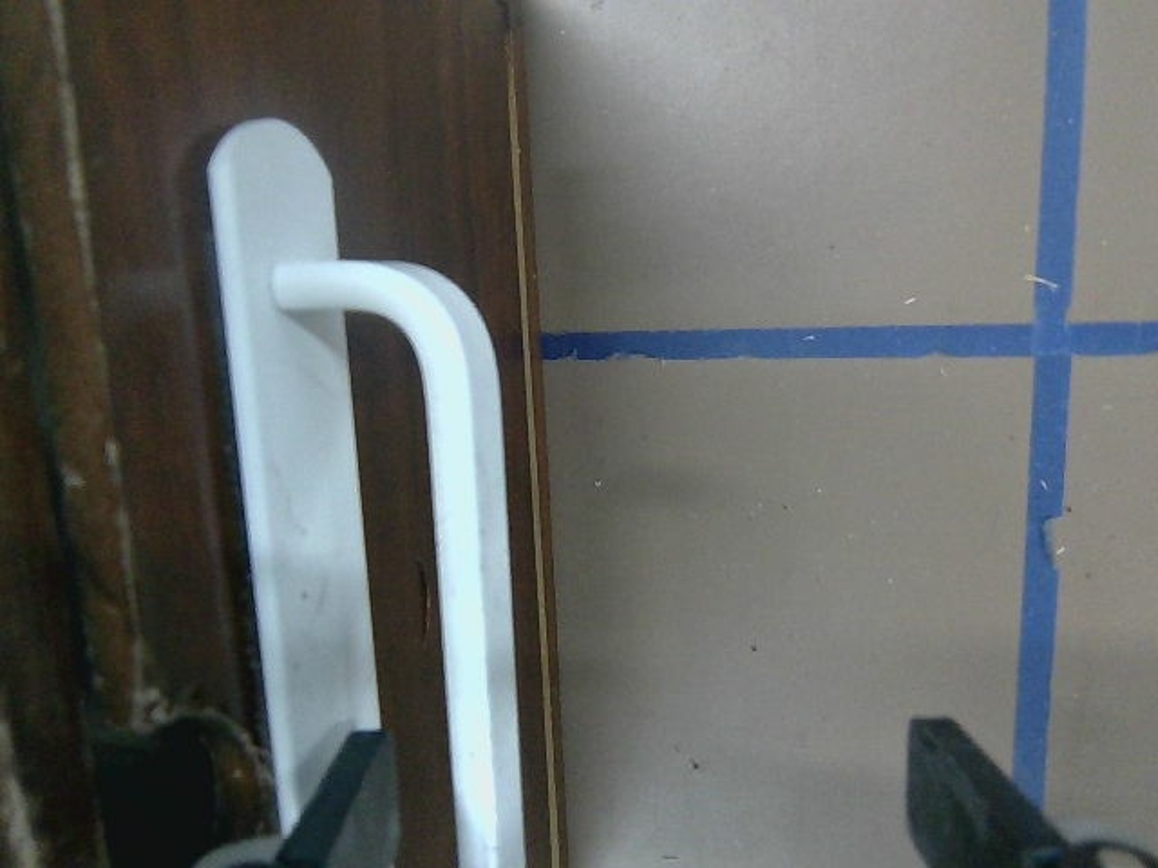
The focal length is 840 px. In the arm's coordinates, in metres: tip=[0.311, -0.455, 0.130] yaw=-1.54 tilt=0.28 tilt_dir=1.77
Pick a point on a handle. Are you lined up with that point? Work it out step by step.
Handle: pixel (286, 290)
Where the gripper would land: (725, 552)
Error right in the picture ~ -0.047 m
Error up in the picture ~ 0.085 m
Picture right, in the arm's axes = (cos(yaw), sin(yaw)) = (cos(-1.54), sin(-1.54)) = (0.031, -1.000)
Picture up, in the arm's axes = (-sin(yaw), cos(yaw)) = (1.000, 0.031)
Move = error right * picture right + error up * picture up = -0.047 * (0.031, -1.000) + 0.085 * (1.000, 0.031) = (0.084, 0.050) m
Target = tip + move = (0.311, -0.455) + (0.084, 0.050) = (0.395, -0.405) m
Distance to move = sqrt(0.084**2 + 0.050**2) = 0.098 m
Lined up (within 0.02 m)? 0.098 >= 0.02, so no
